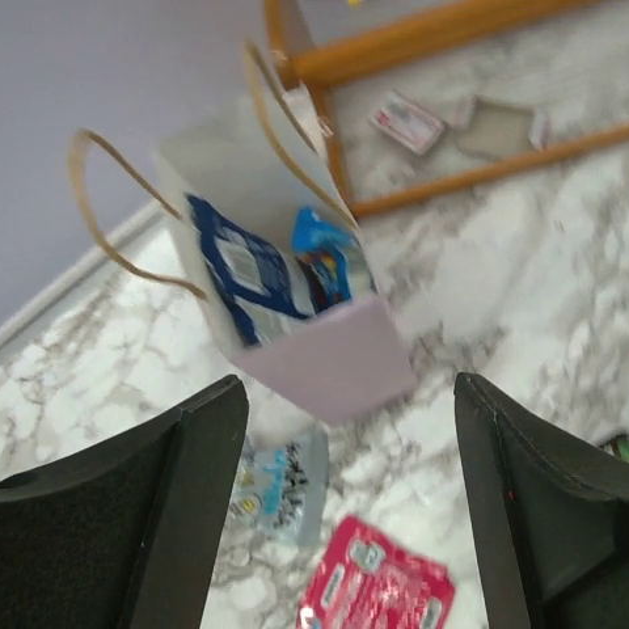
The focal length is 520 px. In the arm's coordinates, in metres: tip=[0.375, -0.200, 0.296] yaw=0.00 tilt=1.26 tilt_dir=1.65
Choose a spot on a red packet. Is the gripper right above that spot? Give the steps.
Red packet: at (371, 583)
Going straight down, the gripper lands at: (447, 471)
Gap right in the picture: about -0.060 m
Gap up in the picture: about -0.080 m
Picture right, in the arm's axes = (cos(yaw), sin(yaw)) = (cos(0.00), sin(0.00)) = (1.000, 0.000)
Picture up, in the arm's axes = (-sin(yaw), cos(yaw)) = (0.000, 1.000)
Move = gap right * picture right + gap up * picture up = -0.060 * (1.000, 0.000) + (-0.080) * (0.000, 1.000) = (-0.060, -0.080) m
New position = tip + move = (0.375, -0.200) + (-0.060, -0.080) = (0.315, -0.280) m
Distance to move = sqrt((-0.060)^2 + (-0.080)^2) = 0.100 m
Lined up (within 0.02 m)? 0.100 >= 0.02, so no
